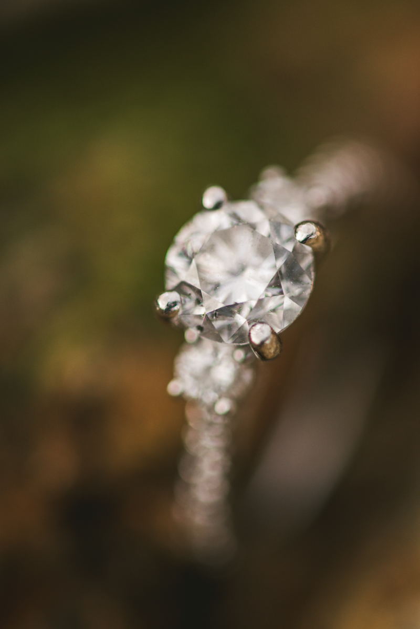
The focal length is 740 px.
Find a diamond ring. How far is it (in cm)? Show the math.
Location: (246, 308)
Opposite edges: (186, 541), (331, 145)
Span in pixels = sqrt((331 - 186)^2 + (541 - 145)^2) = 422 px
True span ≈ 1.8 cm
Depth = focal length * true span / span in pixels = 740 * 1.8 / 422 = 3.2 cm
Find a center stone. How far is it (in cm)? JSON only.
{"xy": [239, 272], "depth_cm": 2.9}
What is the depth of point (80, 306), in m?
0.044
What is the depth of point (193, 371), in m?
0.034
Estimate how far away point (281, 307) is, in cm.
2.9
